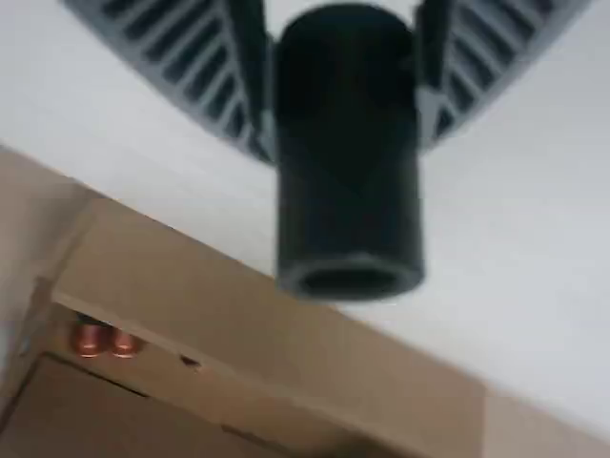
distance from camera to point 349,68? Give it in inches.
Around 3 inches.
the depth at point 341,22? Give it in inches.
Around 3 inches.
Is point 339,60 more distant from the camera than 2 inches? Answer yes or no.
Yes.
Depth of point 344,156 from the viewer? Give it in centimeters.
Around 8 centimeters.
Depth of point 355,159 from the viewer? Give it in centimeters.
Around 8 centimeters.
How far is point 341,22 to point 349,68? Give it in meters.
Around 0.01 meters.
